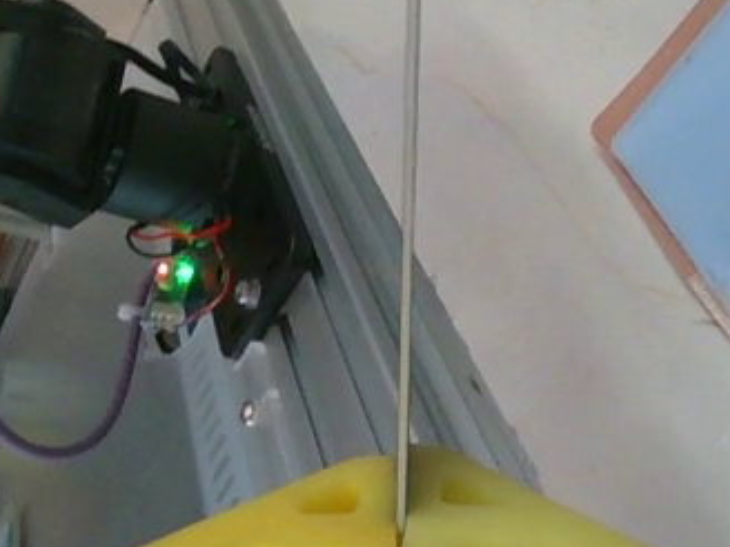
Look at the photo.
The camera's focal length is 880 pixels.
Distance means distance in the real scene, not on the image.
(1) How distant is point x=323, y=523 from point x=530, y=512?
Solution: 1.8 centimetres
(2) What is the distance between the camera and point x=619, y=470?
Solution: 21.4 centimetres
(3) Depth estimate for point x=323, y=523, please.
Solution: 7.7 centimetres
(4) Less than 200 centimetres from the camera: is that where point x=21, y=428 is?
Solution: yes
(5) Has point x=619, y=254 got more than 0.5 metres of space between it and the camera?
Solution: no
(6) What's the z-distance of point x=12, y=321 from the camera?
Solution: 82.8 centimetres
